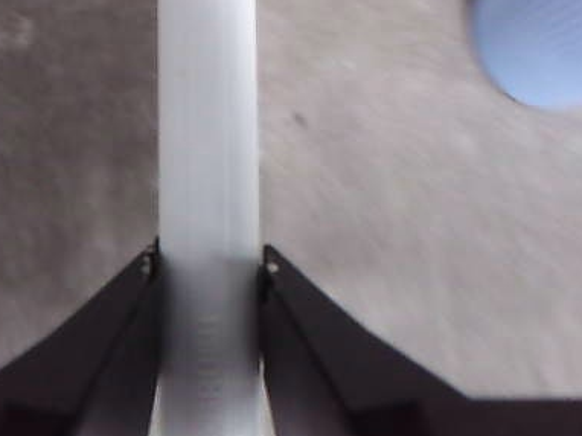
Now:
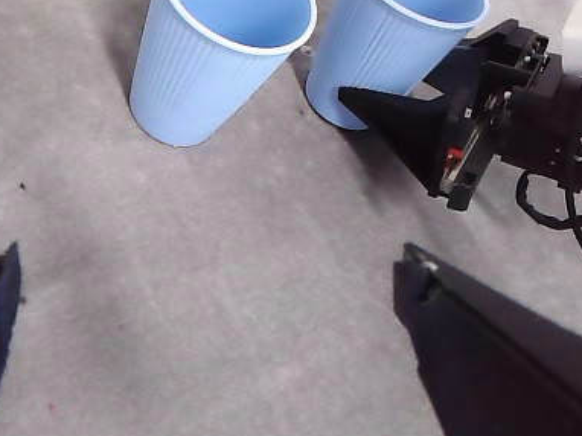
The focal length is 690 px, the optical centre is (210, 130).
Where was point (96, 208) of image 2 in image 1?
[395, 179]
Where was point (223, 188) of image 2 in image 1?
[579, 190]
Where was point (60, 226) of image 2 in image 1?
[340, 196]
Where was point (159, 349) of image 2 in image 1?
hidden
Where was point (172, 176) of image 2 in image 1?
[511, 152]
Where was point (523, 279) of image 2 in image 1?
out of view
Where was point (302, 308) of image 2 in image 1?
out of view
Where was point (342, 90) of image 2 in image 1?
out of view
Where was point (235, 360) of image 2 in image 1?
out of view
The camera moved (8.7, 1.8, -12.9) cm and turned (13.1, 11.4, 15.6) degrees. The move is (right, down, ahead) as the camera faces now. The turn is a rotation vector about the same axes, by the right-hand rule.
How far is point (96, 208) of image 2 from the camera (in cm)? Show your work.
Match in image 1: (395, 179)
Lens distortion: small
Corrected for the turn = (395, 179) rotated by (-13.1, -11.4, -15.6) degrees = (286, 303)
Parallax in x = 286 − 96 = 190 px
Pixels from centre = 286 − 210 = 76 px
Depth = (focal length × move right − pixels from centre × move ahead) ÷ parallax = (690 × 8.7 − 76 × (-12.9)) ÷ 190 = (6003 − (-980.4)) ÷ 190 = 6983.4 ÷ 190 = 36.8 cm
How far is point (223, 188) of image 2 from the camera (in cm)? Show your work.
Match in image 1: (579, 190)
Lens distortion: small
Corrected for the turn = (579, 190) rotated by (-13.1, -11.4, -15.6) degrees = (449, 261)
Parallax in x = 449 − 223 = 226 px
Pixels from centre = 449 − 210 = 239 px
Depth = (focal length × move right − pixels from centre × move ahead) ÷ parallax = (690 × 8.7 − 239 × (-12.9)) ÷ 226 = (6003 − (-3083.1)) ÷ 226 = 9086.1 ÷ 226 = 40.2 cm
